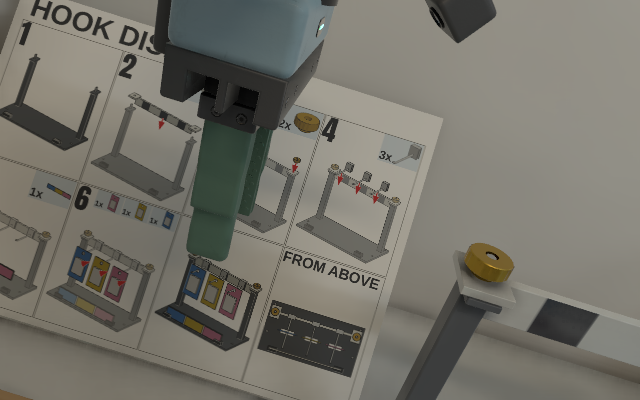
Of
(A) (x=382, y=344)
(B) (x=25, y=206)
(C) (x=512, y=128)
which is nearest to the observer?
(B) (x=25, y=206)

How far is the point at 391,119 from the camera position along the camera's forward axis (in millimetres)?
467

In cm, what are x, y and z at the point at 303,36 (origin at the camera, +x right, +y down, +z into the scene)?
(-0.6, -5.8, 17.1)

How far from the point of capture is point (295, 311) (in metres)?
0.455

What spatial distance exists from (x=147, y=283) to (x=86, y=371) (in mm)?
89

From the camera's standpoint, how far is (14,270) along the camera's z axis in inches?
17.75

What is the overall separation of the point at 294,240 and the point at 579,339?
0.804ft

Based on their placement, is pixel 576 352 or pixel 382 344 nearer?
pixel 382 344

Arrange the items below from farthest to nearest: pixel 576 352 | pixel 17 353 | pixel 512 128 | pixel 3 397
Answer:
pixel 576 352 → pixel 512 128 → pixel 17 353 → pixel 3 397

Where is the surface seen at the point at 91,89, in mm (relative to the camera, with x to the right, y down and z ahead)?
(-217, -105, 461)

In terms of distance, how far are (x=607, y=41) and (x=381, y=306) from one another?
33.7 cm

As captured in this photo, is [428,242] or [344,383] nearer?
[344,383]

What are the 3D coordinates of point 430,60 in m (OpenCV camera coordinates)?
(0.114, -0.143, 0.500)

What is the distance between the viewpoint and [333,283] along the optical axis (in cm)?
45.7

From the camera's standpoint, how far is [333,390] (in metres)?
0.452

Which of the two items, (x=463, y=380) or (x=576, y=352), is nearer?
(x=463, y=380)

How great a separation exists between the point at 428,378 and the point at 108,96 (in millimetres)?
375

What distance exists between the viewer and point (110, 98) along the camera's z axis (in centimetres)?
46.1

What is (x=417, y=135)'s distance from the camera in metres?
0.467

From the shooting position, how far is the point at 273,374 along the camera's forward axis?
1.482 ft

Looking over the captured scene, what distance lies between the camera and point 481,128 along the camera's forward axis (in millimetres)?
524

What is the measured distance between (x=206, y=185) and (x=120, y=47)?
12.29 inches

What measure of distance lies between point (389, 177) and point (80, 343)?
32.8 centimetres
